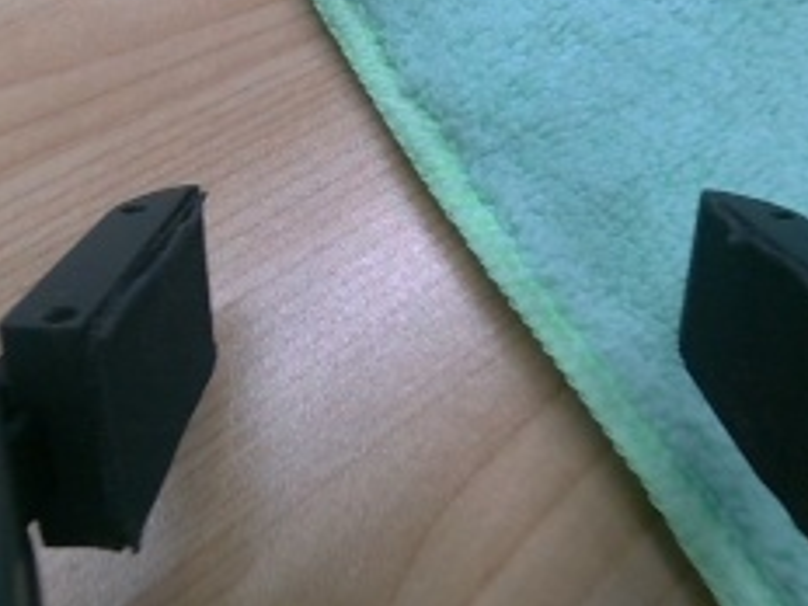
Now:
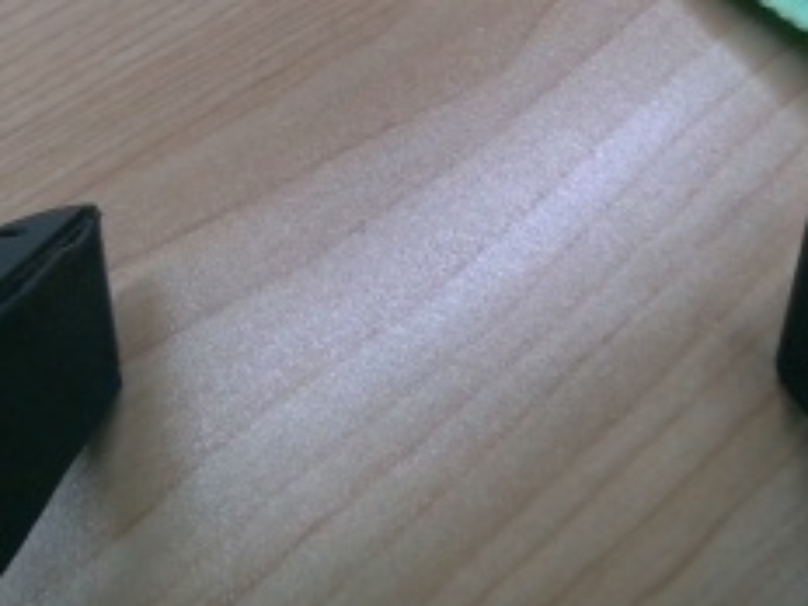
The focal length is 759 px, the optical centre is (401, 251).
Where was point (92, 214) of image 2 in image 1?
on the gripper
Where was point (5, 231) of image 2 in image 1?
on the gripper
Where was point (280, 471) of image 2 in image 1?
out of view
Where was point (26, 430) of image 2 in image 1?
on the gripper
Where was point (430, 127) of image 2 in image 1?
out of view
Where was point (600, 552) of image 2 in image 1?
out of view
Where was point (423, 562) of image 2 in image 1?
out of view
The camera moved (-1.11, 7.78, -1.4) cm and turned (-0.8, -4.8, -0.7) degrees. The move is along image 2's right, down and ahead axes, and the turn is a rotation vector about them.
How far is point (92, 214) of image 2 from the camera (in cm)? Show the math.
Same point in image 1: it moves with the camera, so can't triangulate
Estimated depth ≈ 8.5 cm
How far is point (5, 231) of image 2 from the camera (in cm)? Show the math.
Same point in image 1: it moves with the camera, so can't triangulate
Estimated depth ≈ 8.0 cm
